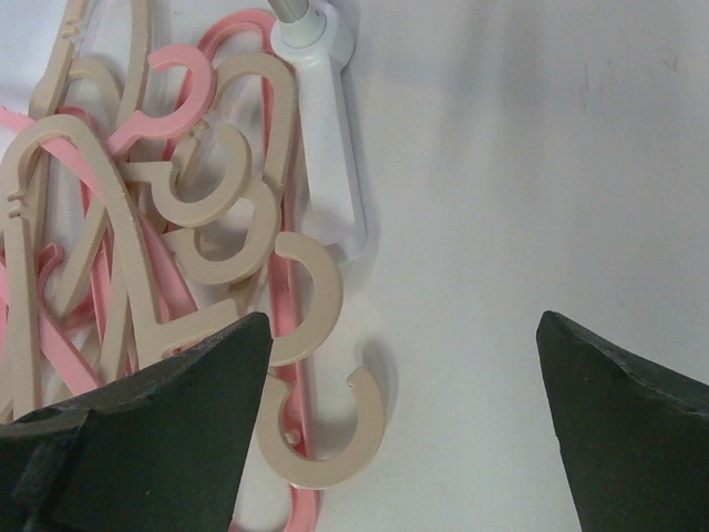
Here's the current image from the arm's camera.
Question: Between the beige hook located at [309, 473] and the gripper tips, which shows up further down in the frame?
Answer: the beige hook located at [309, 473]

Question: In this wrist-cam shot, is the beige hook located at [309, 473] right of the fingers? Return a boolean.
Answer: false

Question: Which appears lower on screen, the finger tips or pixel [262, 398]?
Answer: pixel [262, 398]

